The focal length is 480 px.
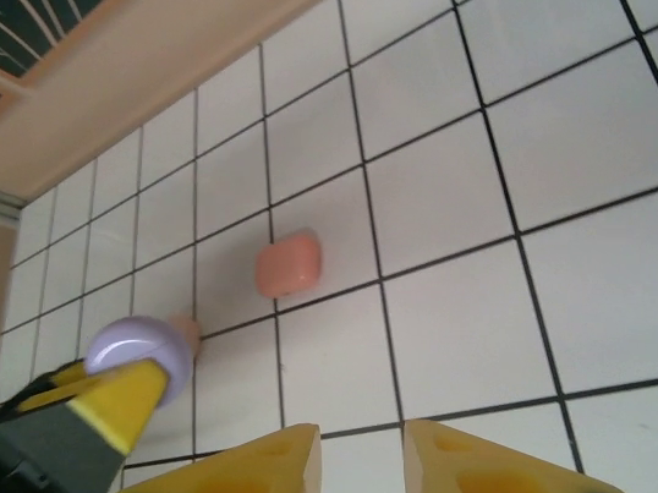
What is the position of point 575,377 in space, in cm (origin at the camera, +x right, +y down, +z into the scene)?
(13.5, 7.2, 25.4)

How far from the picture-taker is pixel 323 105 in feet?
1.432

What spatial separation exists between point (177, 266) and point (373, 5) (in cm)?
30.8

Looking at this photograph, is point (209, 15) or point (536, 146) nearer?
point (536, 146)

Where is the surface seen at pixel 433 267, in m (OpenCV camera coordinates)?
(0.071, 0.014, 0.325)

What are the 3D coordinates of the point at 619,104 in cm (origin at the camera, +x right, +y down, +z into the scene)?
(17.4, -8.5, 28.4)

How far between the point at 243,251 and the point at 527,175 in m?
0.251

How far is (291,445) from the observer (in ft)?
0.254

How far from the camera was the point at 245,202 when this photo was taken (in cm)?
46.1

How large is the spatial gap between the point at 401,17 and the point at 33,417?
1.260 feet

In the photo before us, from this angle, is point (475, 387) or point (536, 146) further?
point (536, 146)

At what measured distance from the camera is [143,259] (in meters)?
0.532

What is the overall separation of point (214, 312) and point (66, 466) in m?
0.234

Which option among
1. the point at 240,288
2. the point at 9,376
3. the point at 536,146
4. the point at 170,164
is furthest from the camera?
the point at 9,376

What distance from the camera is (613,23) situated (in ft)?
0.988

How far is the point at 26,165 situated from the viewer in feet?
2.420

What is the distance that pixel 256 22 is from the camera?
537 mm

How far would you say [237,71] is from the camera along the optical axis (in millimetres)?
532

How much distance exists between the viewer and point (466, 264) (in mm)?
311

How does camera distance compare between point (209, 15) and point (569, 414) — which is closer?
point (569, 414)

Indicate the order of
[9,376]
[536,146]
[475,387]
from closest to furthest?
[475,387] → [536,146] → [9,376]

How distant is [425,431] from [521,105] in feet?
0.966

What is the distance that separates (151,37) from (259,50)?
0.429 ft
